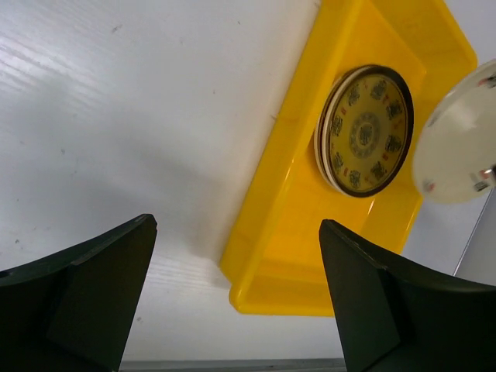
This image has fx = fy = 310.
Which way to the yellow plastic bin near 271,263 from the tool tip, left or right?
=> Easy: right.
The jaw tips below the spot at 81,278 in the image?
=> No.
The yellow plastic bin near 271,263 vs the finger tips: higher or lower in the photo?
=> In the photo, the yellow plastic bin near 271,263 appears lower than the finger tips.
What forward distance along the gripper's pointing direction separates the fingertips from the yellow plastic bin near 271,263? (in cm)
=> It's 8.1 centimeters.
